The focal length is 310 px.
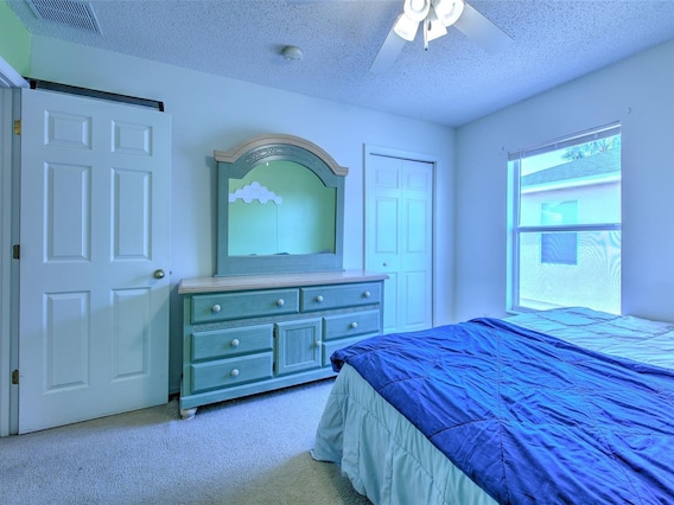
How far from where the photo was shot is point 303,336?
2.43m

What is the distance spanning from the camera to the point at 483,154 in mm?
3396

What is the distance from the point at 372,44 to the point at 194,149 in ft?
5.20

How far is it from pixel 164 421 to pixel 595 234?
3.52 m

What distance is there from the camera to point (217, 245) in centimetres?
259

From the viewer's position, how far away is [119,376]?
2151mm

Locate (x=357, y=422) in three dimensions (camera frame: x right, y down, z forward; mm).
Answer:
(94, 752, 1361)

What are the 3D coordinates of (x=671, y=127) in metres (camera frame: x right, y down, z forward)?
(2.25, -0.84, 2.01)

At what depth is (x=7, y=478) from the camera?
1557mm

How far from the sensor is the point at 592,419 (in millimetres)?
873

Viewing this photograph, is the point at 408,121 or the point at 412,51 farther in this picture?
the point at 408,121

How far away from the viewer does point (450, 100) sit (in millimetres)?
2973

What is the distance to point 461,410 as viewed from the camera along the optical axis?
0.92 m

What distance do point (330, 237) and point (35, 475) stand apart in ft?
7.90

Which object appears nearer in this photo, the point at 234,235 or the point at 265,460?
the point at 265,460

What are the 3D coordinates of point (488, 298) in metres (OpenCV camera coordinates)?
(1.67, 0.50, 3.35)

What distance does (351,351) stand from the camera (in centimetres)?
151

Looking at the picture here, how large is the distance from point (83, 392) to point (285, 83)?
9.03ft

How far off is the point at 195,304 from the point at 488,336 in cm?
181

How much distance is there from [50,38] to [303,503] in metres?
3.24

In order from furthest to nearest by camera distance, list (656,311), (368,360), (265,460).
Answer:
1. (656,311)
2. (265,460)
3. (368,360)

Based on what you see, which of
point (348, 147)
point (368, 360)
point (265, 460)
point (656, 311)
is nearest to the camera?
point (368, 360)

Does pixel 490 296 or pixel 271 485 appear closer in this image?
pixel 271 485
